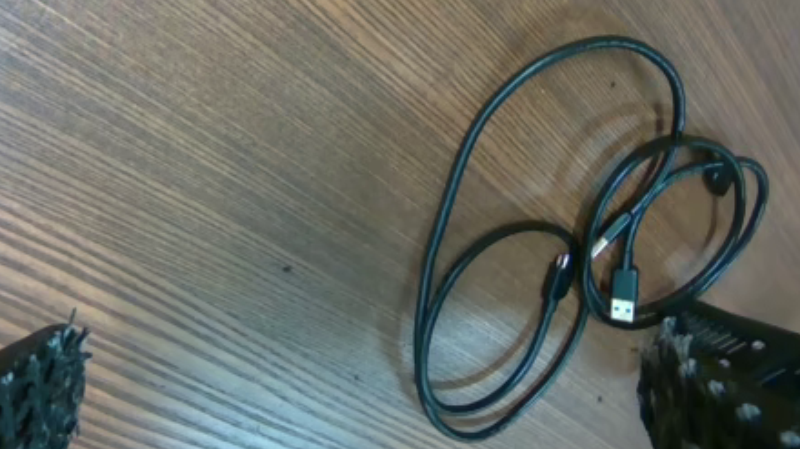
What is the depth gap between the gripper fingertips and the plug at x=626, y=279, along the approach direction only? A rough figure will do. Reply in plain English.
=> The forward offset of the plug at x=626, y=279 from the gripper's fingertips along the gripper's axis is 21 centimetres.
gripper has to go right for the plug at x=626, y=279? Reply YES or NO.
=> YES
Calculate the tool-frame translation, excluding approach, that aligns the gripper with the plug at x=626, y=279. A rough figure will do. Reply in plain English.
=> To center the plug at x=626, y=279 on the tool axis, the gripper moves 15 centimetres to the right and 14 centimetres down.
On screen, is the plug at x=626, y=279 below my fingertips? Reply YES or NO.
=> NO.
